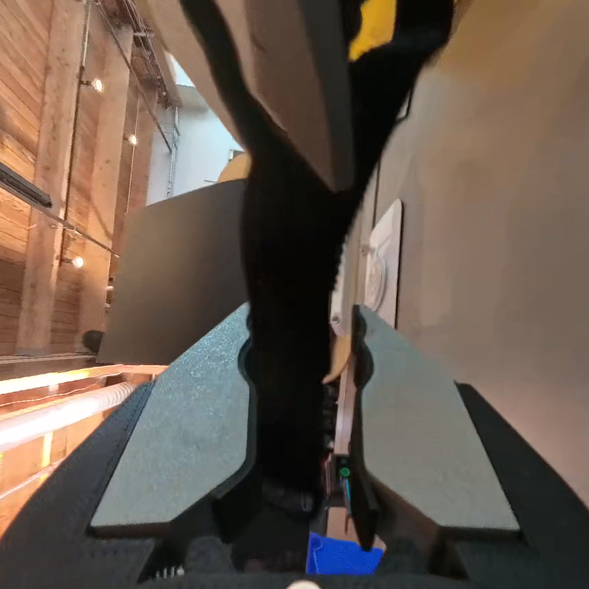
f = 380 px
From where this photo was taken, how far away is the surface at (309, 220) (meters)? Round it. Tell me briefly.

Looks like 0.09 meters.

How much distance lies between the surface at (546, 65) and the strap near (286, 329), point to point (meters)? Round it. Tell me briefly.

Straight line: 0.30 meters.

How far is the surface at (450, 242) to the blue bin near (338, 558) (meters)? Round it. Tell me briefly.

It's about 0.33 meters.

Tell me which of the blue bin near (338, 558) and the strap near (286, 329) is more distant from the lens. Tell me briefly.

Probably the blue bin.

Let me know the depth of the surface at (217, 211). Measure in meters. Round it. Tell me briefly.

0.61 meters, roughly.

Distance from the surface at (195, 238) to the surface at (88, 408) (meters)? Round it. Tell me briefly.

Looks like 3.92 meters.

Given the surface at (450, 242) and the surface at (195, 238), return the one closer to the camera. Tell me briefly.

That's the surface at (450, 242).

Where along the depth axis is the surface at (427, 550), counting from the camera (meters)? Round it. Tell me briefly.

Estimated at 0.06 meters.

